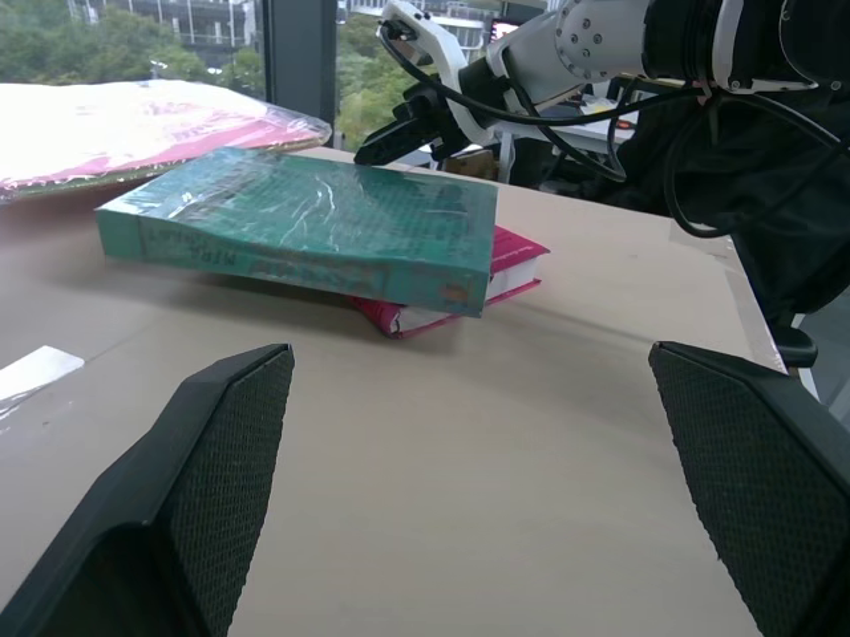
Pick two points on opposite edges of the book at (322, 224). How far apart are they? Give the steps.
Physical span: about 24.7 cm
Edges: (128, 193), (490, 251)
Span in the image = sqrt((490 - 128)^2 + (251 - 193)^2) = 367 px
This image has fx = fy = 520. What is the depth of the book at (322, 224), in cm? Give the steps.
Distance from the camera = focal length * physical span / span in the image = 520 * 24.7 / 367 = 35.0 cm
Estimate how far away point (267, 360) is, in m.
0.089
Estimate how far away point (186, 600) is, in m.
0.060
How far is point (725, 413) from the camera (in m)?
0.077
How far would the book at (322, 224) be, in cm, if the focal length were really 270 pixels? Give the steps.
Distance from the camera = focal length * physical span / span in the image = 270 * 24.7 / 367 = 18.2 cm
